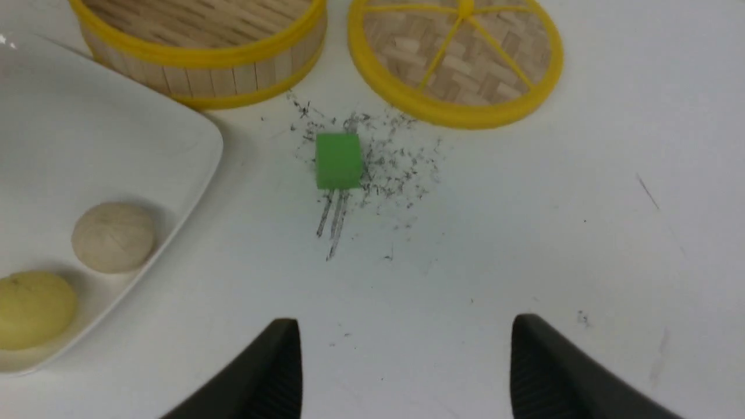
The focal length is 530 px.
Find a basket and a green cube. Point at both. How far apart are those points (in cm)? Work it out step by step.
Basket: at (221, 53), depth ≈ 41.2 cm
Green cube: at (337, 146), depth ≈ 42.3 cm
Difference across the image ≈ 11.4 cm
Depth difference = 42.3 - 41.2 = 1.1 cm
Straight-line distance = sqrt(difference across the image^2 + depth difference^2) = sqrt(11.4^2 + 1.1^2) = 11.5 cm
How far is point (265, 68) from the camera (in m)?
0.443
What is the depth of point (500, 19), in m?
0.528
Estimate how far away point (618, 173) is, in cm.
49.5
